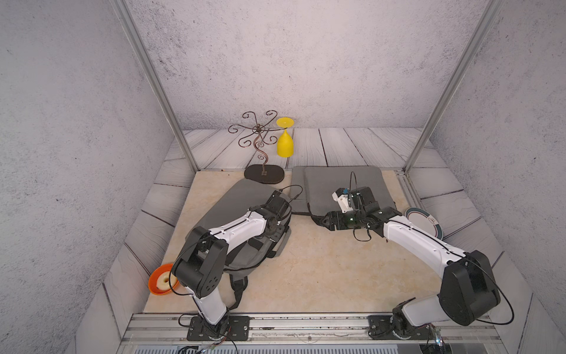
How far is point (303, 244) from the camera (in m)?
0.95
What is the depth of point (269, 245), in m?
0.89
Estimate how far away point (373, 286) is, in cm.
83.9
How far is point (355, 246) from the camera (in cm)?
94.4
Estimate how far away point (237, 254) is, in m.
0.85
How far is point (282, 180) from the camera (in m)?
1.19
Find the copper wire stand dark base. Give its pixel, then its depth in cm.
(263, 173), 119.1 cm
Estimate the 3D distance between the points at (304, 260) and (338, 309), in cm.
21.0
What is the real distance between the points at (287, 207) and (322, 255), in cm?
28.9
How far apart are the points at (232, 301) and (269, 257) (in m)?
0.20
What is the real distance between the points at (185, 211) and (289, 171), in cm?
56.2
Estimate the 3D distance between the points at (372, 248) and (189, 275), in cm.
73.1
